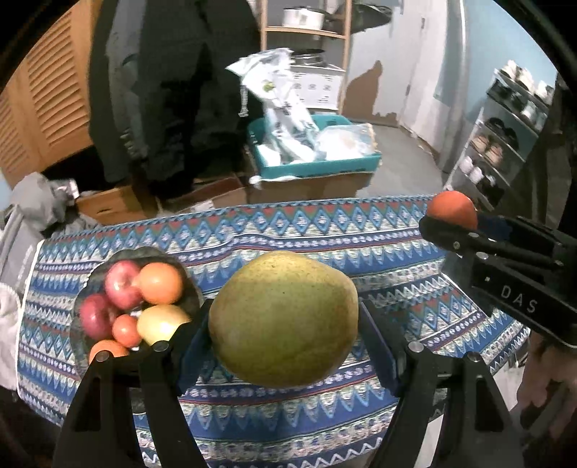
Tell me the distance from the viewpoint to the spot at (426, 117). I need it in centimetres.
132.4
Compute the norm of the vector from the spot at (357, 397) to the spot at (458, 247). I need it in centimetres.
22.2
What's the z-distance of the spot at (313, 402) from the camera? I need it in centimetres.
20.9
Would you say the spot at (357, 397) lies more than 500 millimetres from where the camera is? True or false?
False
